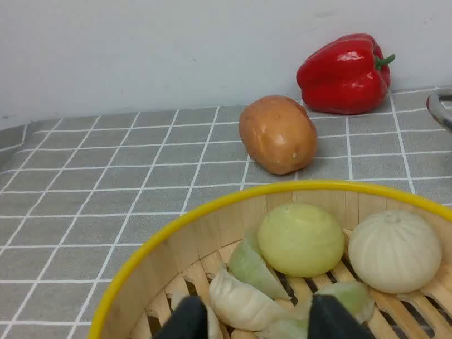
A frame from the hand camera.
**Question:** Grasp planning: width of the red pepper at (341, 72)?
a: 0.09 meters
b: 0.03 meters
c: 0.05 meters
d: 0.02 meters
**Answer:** a: 0.09 meters

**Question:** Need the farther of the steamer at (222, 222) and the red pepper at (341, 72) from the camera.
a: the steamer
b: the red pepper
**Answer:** b: the red pepper

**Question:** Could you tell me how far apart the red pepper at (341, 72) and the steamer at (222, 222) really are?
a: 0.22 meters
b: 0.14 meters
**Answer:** a: 0.22 meters

